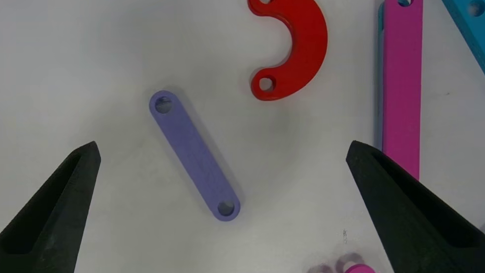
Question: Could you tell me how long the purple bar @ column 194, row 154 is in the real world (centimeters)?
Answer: 8.8 cm

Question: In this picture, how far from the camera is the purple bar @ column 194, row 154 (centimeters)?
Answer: 18.8 cm

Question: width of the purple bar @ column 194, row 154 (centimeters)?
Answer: 1.9 cm

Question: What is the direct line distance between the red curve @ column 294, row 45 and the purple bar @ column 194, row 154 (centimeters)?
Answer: 8.8 cm

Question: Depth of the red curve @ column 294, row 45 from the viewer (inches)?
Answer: 7.4 in

